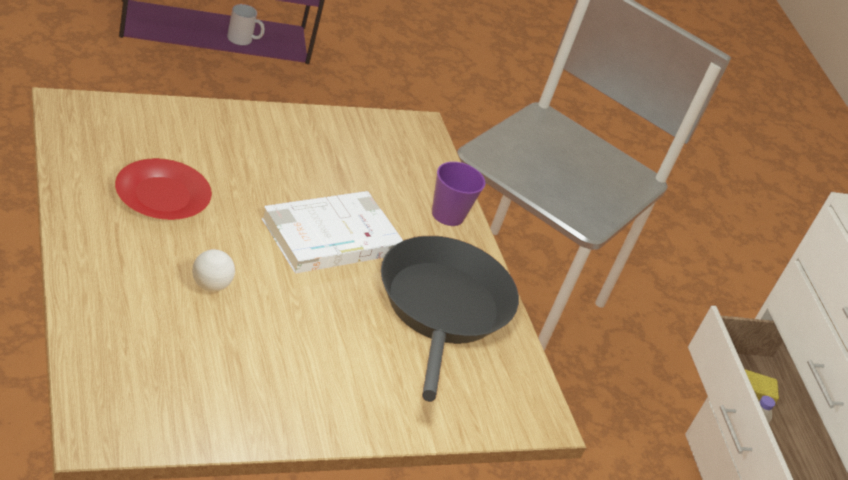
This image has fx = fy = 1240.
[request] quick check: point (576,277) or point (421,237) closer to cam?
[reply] Point (421,237)
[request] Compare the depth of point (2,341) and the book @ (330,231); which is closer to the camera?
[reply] The book @ (330,231)
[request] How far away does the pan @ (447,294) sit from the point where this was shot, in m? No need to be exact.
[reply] 2.1 m
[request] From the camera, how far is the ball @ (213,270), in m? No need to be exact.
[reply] 1.9 m
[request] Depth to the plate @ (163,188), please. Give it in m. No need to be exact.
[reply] 2.1 m
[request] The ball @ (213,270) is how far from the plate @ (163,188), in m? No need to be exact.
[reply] 0.3 m
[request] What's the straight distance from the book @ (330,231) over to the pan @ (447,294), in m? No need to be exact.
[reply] 0.2 m
